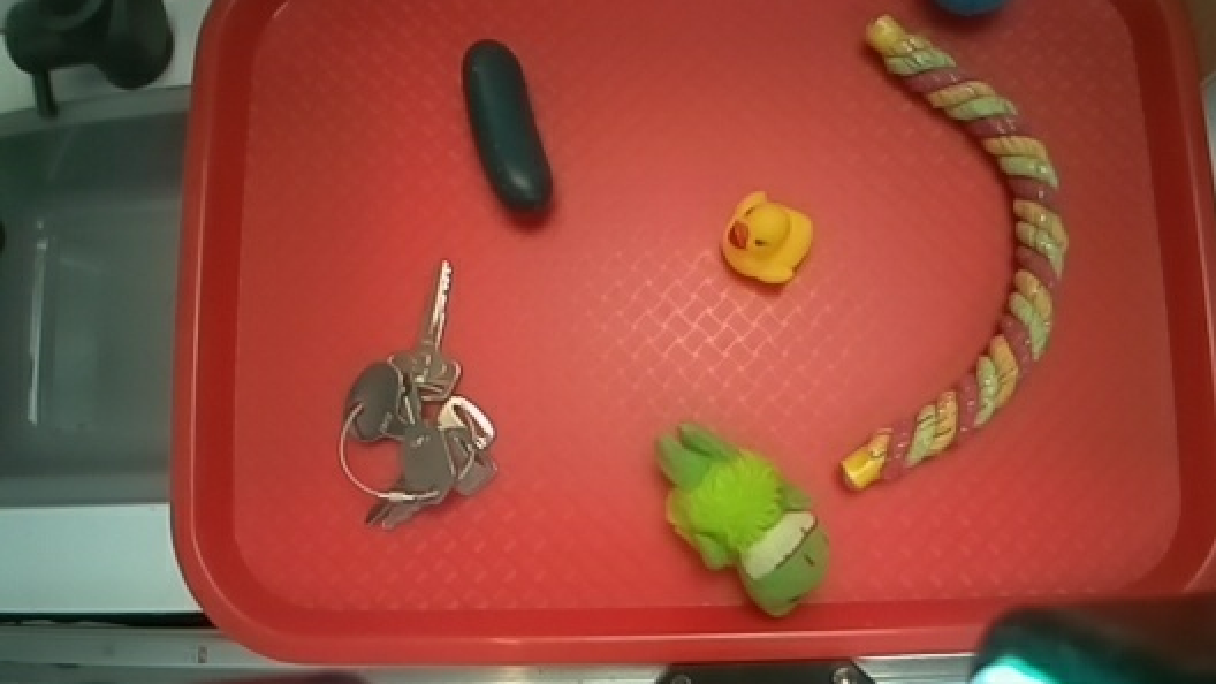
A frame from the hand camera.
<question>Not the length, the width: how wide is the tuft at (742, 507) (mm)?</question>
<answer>39 mm</answer>
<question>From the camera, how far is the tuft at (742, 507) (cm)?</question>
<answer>25.3 cm</answer>
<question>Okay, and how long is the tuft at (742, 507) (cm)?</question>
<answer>7.3 cm</answer>
